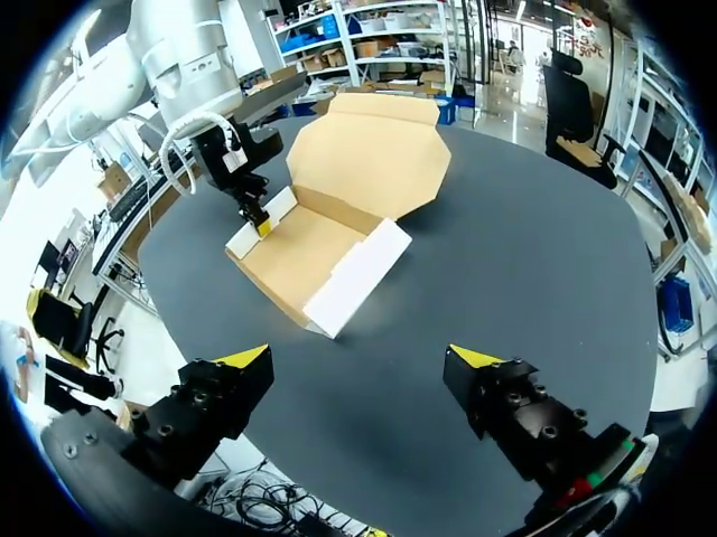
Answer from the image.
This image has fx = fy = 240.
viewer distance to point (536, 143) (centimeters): 165
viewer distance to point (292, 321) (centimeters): 26
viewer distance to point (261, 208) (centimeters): 31
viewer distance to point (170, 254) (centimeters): 40
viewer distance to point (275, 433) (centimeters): 19
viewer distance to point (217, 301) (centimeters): 30
